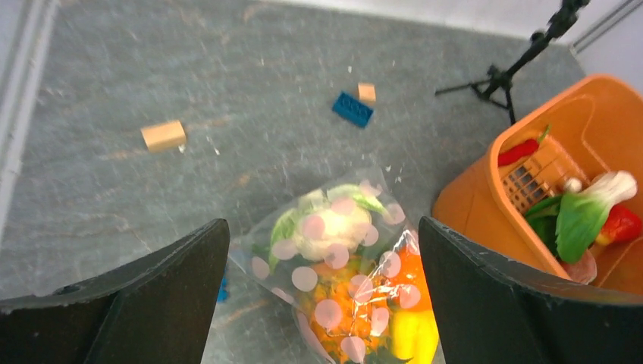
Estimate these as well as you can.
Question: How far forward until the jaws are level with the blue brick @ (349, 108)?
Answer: ~35.7cm

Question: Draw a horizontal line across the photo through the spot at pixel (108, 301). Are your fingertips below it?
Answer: no

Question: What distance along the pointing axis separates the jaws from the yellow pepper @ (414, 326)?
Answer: ~3.1cm

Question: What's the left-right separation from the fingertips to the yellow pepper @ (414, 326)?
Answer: 10.4cm right

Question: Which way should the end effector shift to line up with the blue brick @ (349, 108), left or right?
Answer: right

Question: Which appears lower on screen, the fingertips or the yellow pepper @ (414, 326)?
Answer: the yellow pepper @ (414, 326)

